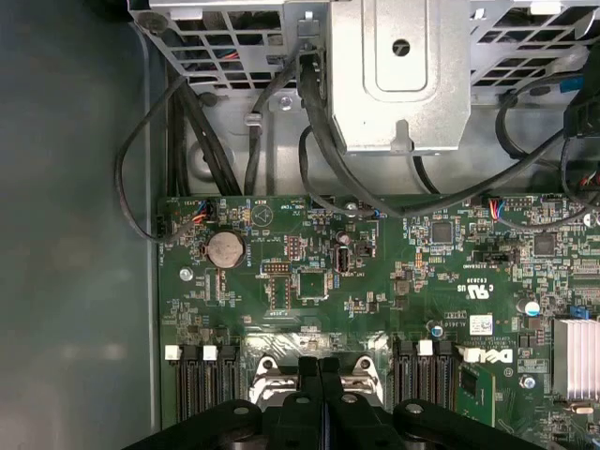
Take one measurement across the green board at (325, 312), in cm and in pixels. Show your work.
Actual size ~ 22.5 cm
Endpoints: (159, 304), (551, 325)
Size in pixels = sqrt((551 - 159)**2 + (325 - 304)**2) = 393 px
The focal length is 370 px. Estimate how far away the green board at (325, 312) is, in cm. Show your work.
Distance from the camera = focal length * actual size / size in pixels = 370 * 22.5 / 393 = 21.2 cm
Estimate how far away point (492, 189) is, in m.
0.199
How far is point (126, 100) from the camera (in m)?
0.181
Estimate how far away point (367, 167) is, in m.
0.224
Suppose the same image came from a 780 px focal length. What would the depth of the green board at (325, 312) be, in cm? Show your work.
Distance from the camera = focal length * actual size / size in pixels = 780 * 22.5 / 393 = 44.7 cm
